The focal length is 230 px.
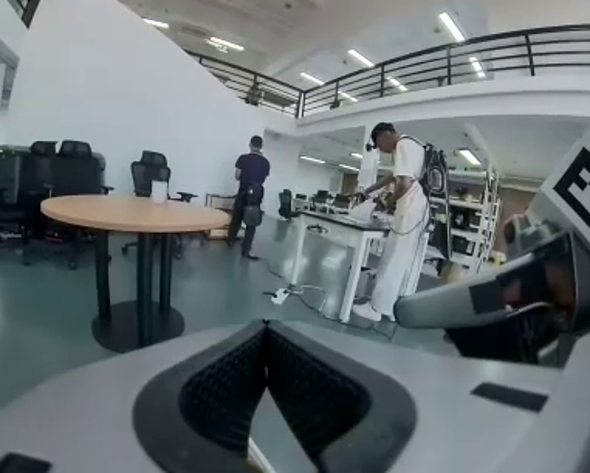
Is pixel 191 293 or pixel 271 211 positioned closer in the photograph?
pixel 191 293

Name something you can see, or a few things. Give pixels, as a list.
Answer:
- round wooden table [137, 217]

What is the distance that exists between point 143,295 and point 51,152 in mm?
1999

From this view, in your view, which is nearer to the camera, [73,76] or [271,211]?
[73,76]

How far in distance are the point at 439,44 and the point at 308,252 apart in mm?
6118

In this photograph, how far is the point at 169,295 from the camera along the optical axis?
1402 mm

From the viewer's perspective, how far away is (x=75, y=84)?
1.77 m

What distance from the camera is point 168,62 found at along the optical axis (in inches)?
95.46

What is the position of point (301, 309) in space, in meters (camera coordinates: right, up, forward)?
(0.056, -0.582, 1.854)

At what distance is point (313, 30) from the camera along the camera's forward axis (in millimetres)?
4927

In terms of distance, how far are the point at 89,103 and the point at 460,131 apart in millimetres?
5479

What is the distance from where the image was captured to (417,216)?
1639 mm

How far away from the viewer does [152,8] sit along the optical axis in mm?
4077

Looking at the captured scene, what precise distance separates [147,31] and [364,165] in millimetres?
4044

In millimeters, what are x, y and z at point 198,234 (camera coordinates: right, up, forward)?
(-1426, 6, 3299)

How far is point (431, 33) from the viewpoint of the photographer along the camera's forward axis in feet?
13.45

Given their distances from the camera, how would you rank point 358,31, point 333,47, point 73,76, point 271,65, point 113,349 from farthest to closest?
point 271,65 → point 333,47 → point 358,31 → point 73,76 → point 113,349

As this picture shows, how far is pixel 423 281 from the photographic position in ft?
10.45
